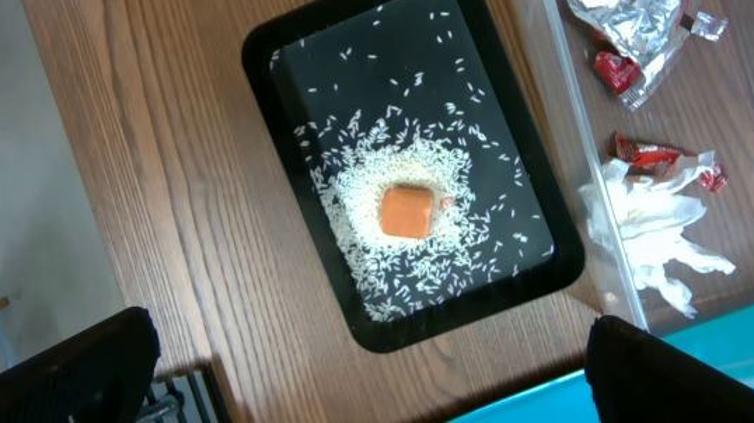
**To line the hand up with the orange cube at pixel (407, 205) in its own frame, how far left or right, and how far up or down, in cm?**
right: 2.7 / down: 10.7

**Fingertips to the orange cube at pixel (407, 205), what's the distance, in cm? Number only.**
26.2

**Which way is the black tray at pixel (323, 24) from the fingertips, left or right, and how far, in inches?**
left: 1.6

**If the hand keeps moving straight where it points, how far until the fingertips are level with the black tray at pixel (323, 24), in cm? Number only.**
32.2

